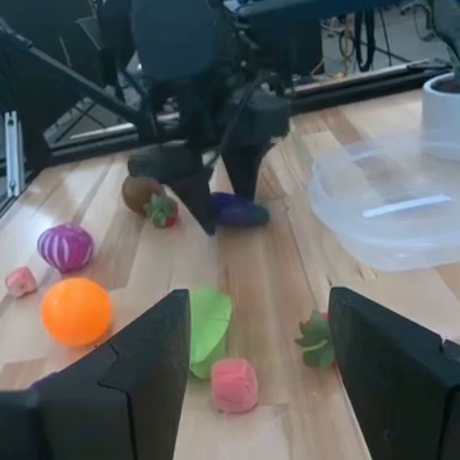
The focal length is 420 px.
- Which way should the magenta white-striped ball slide to get closer to the centre of the photo, left or right?
[A] left [B] right
- B
- If arms enter from the left and right edges of the photo and the nearer arm always does the grasp, should the right arm take the magenta white-striped ball?
[A] no [B] yes
- A
- To centre the kiwi by trimming the frame, which side should I trim, left or right?
[A] left [B] right
- B
